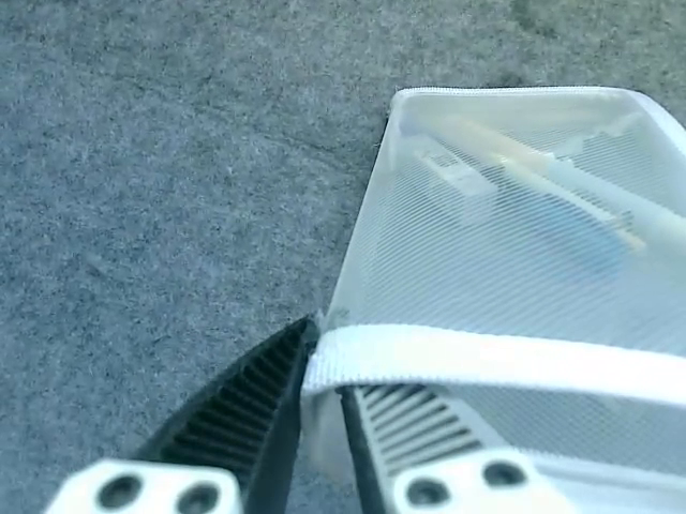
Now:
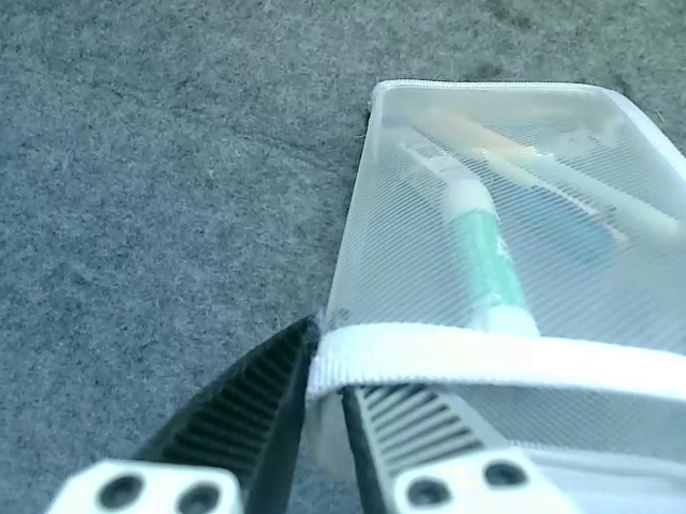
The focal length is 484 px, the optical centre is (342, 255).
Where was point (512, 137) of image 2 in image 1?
[534, 147]
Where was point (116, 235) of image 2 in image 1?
[133, 228]
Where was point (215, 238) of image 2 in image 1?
[232, 235]
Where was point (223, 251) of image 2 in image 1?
[239, 248]
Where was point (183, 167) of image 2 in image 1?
[203, 163]
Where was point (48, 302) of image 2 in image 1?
[62, 292]
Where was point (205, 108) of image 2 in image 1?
[226, 106]
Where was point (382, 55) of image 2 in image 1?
[405, 60]
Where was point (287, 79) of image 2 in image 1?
[310, 80]
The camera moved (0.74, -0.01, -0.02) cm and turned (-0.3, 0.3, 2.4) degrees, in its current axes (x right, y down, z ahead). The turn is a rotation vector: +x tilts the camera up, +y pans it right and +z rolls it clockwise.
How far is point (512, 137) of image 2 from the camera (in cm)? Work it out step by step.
Match in image 1: (534, 147)
Lens distortion: small
With the camera's turn undone = (534, 147) rotated by (0.3, -0.3, -2.4) degrees = (527, 137)
Disparity in x = 527 - 512 = 15 px
Pixels from centre = 527 - 342 = 185 px
Depth = (focal length * move right - pixels from centre * move ahead) / disparity = (484 * 0.74 - 185 * (-0.02)) / 15 = (358.16 - (-3.7)) / 15 = 361.86 / 15 = 24.1 cm
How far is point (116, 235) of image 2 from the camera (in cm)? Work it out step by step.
Match in image 1: (133, 228)
Lens distortion: small
With the camera's turn undone = (133, 228) rotated by (0.3, -0.3, -2.4) degrees = (129, 234)
Disparity in x = 129 - 116 = 13 px
Pixels from centre = 129 - 342 = -213 px
Depth = (focal length * move right - pixels from centre * move ahead) / disparity = (484 * 0.74 - (-213) * (-0.02)) / 13 = (358.16 - 4.26) / 13 = 353.9 / 13 = 27.2 cm
